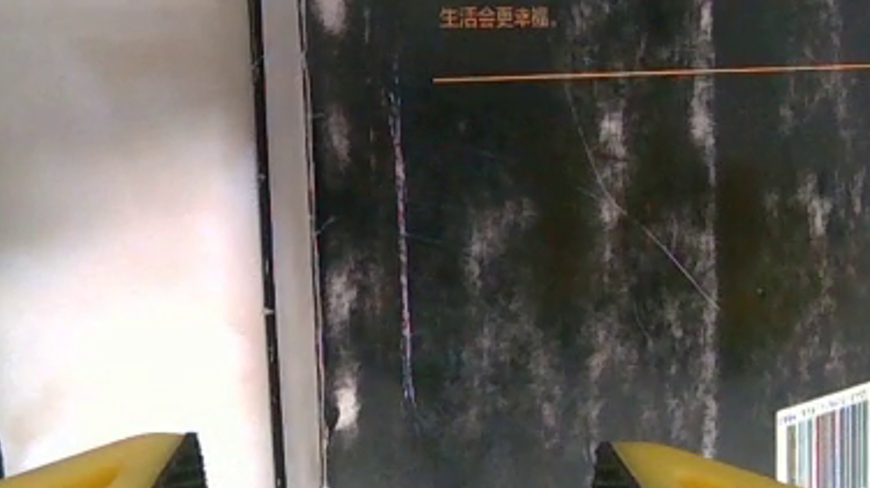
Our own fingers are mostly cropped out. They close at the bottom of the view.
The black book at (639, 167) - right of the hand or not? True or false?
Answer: true
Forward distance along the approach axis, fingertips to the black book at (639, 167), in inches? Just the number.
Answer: 2.5
